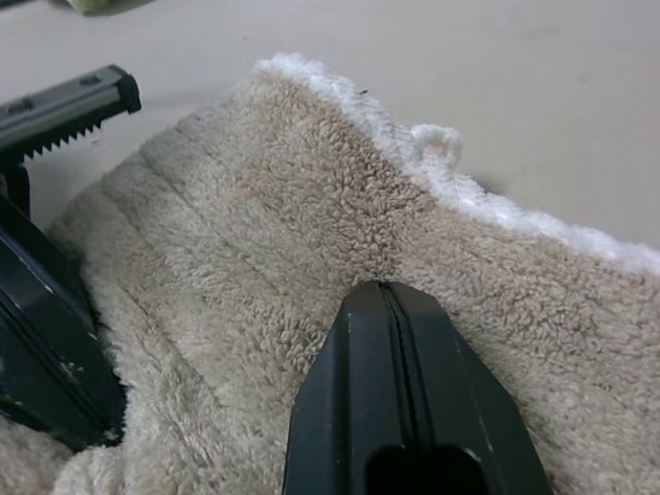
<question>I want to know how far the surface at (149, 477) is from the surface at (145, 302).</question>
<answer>About 0.037m</answer>
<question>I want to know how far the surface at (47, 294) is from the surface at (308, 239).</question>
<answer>About 0.054m</answer>
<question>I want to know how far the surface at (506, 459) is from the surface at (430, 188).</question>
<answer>About 0.061m</answer>
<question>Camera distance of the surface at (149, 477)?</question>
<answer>About 0.073m</answer>
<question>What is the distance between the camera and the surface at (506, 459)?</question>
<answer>About 0.058m</answer>
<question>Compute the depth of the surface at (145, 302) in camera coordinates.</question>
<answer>About 0.099m</answer>
